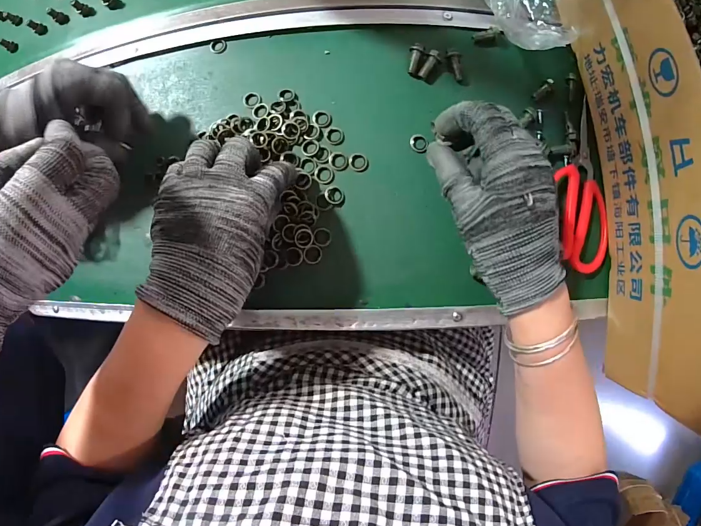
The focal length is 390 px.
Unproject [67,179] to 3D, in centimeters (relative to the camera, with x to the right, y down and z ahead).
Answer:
(-13.2, -4.1, 14.4)

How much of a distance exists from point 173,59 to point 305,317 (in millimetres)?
273

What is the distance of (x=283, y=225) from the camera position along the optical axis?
30.5cm

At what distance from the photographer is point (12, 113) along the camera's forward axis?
0.615 feet

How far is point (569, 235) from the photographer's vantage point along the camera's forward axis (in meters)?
0.299

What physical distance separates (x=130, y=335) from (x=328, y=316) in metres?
0.155

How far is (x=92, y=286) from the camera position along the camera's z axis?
31.0cm

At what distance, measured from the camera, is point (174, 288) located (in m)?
0.211

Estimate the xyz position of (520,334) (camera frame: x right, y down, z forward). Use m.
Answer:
(0.117, 0.046, 0.240)

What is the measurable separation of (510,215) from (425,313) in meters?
0.123

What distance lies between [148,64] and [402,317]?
0.335 metres

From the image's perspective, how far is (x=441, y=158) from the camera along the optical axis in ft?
0.835

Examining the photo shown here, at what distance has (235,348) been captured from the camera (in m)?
0.413

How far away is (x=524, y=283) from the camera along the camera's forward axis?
22.2 centimetres

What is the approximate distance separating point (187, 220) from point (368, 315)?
0.533ft

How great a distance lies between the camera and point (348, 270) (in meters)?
0.313

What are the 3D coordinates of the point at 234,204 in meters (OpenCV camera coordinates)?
(-0.067, -0.035, 0.219)
